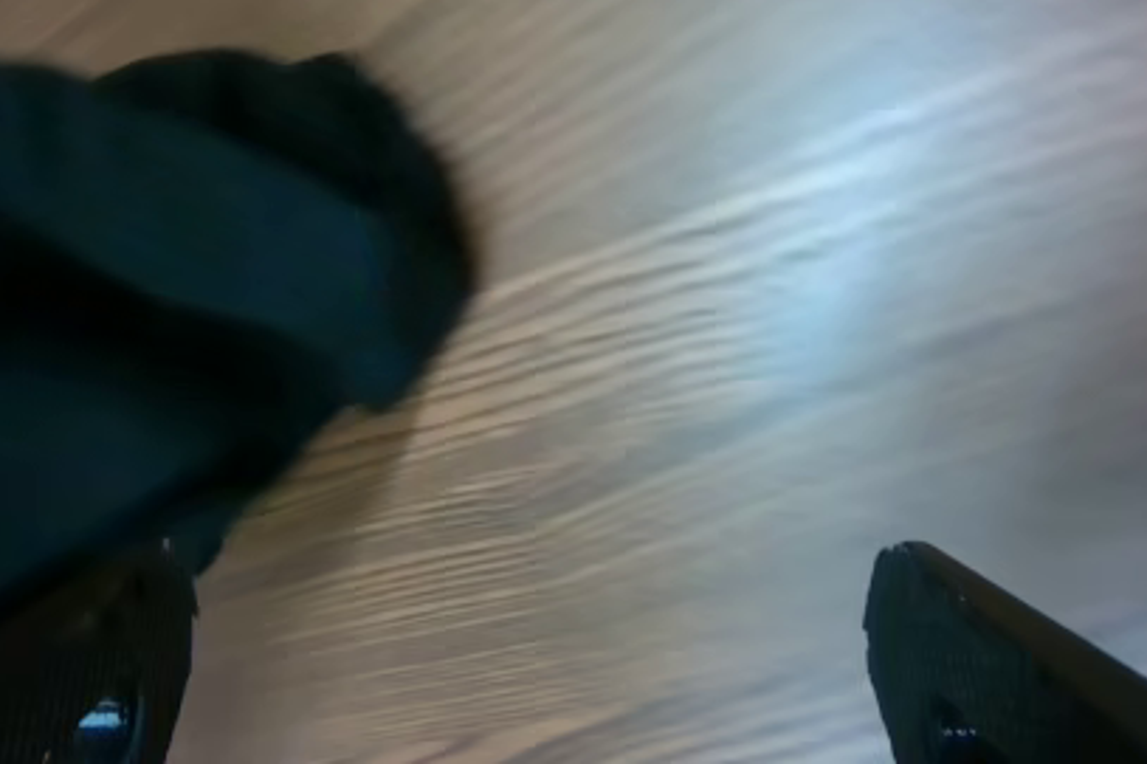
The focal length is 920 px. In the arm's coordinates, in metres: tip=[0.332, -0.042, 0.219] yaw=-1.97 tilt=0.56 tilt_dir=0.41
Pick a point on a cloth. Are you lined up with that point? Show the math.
Cloth: pixel (32, 297)
Spot straight below the gripper: (819, 327)
Error right in the image ≈ -0.239 m
Error up in the image ≈ 0.008 m
Image right, in the arm's axes = (cos(yaw), sin(yaw)) = (cos(-1.97), sin(-1.97)) = (-0.389, -0.921)
Image up, in the arm's axes = (-sin(yaw), cos(yaw)) = (0.921, -0.389)
Move = error right × image right + error up × image up = -0.239 × (-0.389, -0.921) + 0.008 × (0.921, -0.389) = (0.100, 0.217) m
New position = tip + move = (0.332, -0.042) + (0.100, 0.217) = (0.432, 0.175) m
Length of the move = √(0.100² + 0.217²) = 0.239 m
Lined up (within 0.02 m)? 0.239 ≥ 0.02, so no
